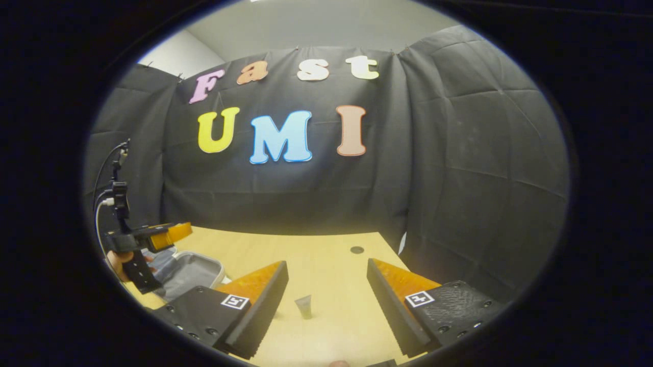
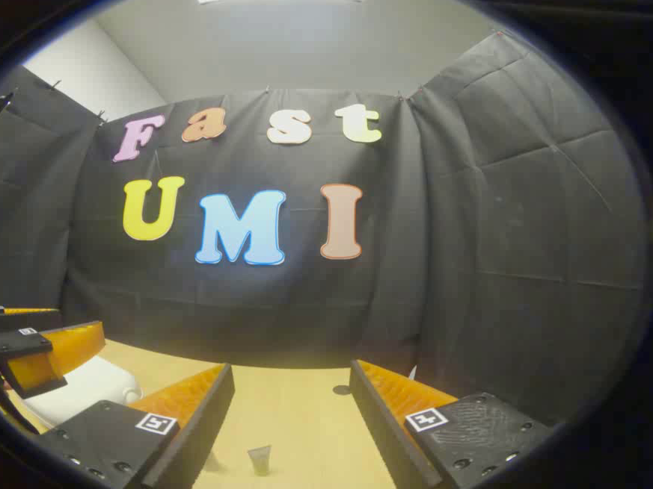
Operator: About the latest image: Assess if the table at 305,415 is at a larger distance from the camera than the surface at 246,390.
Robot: Nope
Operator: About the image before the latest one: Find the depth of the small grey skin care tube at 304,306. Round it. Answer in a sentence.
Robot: As far as I can tell, the small grey skin care tube at 304,306 is 24 centimetres from the camera.
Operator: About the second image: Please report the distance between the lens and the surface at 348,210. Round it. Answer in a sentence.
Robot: The estimated depth of the surface at 348,210 from the camera is 85 centimetres.
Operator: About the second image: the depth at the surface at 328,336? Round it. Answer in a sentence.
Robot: From the lens, the surface at 328,336 is about 79 centimetres away.
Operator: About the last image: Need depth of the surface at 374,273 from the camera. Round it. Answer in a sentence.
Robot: The estimated depth of the surface at 374,273 from the camera is 84 centimetres.
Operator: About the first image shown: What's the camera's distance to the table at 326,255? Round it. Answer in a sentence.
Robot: The distance between the camera and the table at 326,255 comes out to 55 centimetres.
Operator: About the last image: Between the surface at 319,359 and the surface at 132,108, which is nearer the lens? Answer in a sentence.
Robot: From the camera's viewpoint, the closer of the surface at 132,108 and the surface at 319,359 is the surface at 319,359.
